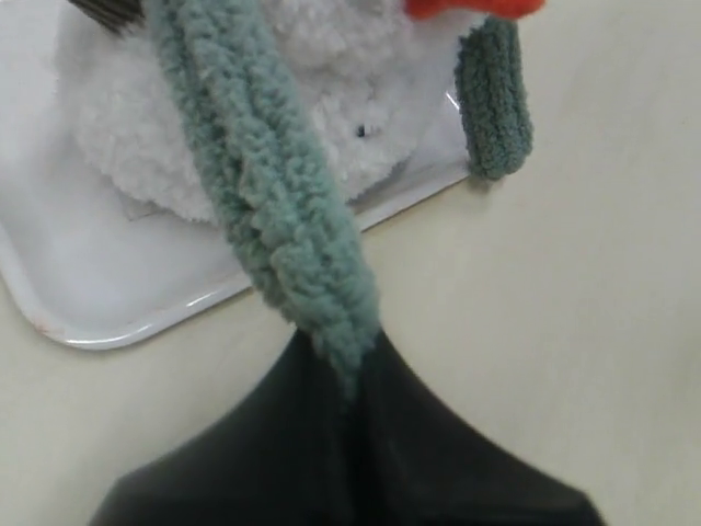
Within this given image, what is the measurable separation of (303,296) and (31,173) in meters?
0.174

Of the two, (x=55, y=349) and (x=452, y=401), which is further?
(x=452, y=401)

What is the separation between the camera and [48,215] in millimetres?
218

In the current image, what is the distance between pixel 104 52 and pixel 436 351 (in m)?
0.178

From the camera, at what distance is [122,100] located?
18.2cm

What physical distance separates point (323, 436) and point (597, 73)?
0.364 meters

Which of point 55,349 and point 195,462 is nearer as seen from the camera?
point 195,462

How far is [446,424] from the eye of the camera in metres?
0.076

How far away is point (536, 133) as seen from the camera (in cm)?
32.3

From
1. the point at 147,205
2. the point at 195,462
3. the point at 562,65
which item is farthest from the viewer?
the point at 562,65

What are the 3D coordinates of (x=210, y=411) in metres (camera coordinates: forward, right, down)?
(0.208, -0.053, 0.066)

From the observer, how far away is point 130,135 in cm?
18.9

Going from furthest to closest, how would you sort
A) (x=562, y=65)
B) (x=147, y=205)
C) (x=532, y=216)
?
1. (x=562, y=65)
2. (x=532, y=216)
3. (x=147, y=205)

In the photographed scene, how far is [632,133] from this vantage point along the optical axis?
1.144 ft

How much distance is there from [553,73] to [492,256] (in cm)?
14.9

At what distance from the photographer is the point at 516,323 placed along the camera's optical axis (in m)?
0.264

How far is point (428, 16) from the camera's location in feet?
0.547

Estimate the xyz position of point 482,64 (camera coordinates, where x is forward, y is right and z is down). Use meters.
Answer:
(0.230, 0.057, -0.074)

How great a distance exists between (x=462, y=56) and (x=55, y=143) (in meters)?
0.177

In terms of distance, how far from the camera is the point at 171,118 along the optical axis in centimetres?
18.1

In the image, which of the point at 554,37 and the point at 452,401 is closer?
the point at 452,401

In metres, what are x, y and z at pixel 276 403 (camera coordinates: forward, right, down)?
(0.079, -0.010, 0.024)

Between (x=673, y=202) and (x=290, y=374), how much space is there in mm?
325
